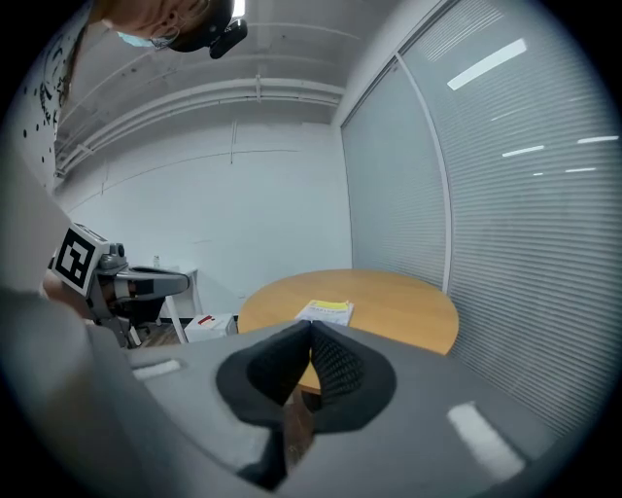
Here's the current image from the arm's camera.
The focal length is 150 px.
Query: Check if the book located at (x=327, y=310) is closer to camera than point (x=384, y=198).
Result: Yep.
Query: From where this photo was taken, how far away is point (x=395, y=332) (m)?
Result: It's about 0.380 metres away.
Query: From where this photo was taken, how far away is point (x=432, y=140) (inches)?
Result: Approximately 23.7 inches.
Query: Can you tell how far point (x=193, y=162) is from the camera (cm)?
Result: 148.5 centimetres, roughly.
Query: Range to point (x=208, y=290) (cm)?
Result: Roughly 162.7 centimetres from the viewpoint.
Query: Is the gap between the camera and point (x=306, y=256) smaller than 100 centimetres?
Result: Nope.
